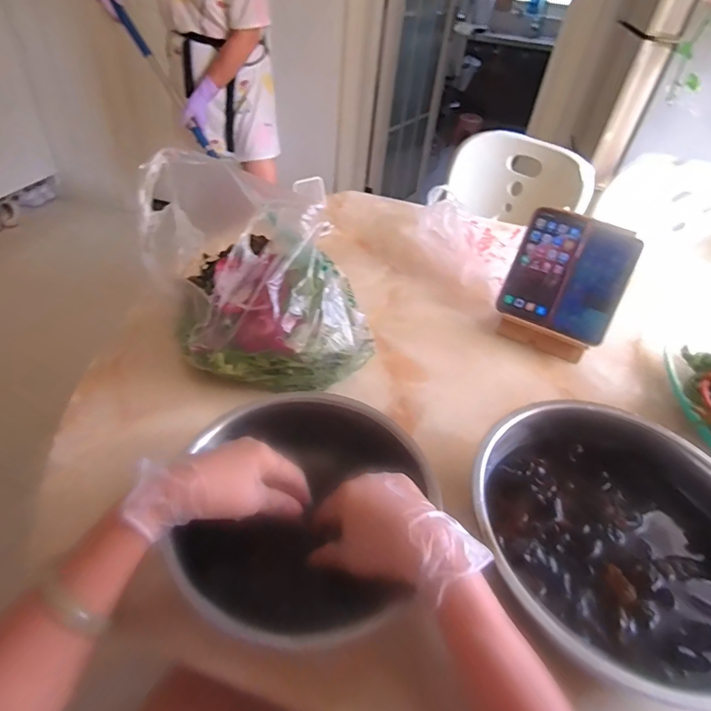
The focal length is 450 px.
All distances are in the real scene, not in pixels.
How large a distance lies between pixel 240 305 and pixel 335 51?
177.4cm

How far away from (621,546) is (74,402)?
0.592m

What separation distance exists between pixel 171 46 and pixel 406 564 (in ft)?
5.958

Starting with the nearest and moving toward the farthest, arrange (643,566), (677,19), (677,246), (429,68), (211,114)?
(643,566)
(677,19)
(677,246)
(211,114)
(429,68)

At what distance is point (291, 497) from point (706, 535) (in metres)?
0.396

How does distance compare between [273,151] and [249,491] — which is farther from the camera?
[273,151]

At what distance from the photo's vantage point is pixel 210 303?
522 millimetres

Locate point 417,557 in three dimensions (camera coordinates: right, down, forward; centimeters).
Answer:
(4.2, 13.8, 30.7)

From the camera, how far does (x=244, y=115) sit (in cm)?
164.1

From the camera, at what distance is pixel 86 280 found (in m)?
2.226

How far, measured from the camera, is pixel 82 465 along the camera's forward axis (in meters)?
0.481

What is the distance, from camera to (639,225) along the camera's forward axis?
128.9 cm

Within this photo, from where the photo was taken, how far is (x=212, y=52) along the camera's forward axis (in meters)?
1.475

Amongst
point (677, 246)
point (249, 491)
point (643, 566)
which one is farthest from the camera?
point (677, 246)

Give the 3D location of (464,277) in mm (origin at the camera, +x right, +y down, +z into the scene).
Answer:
(183, -130, 755)

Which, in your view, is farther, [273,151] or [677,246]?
[273,151]

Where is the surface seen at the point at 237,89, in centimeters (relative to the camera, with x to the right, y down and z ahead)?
(-41.6, -93.8, 159.2)

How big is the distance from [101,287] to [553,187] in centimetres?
204.9

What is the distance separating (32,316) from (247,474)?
2.200 metres

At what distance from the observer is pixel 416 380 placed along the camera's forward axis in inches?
24.18

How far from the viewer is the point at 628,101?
3.746ft

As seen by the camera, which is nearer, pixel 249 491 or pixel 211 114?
pixel 249 491

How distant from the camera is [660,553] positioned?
40.9 centimetres
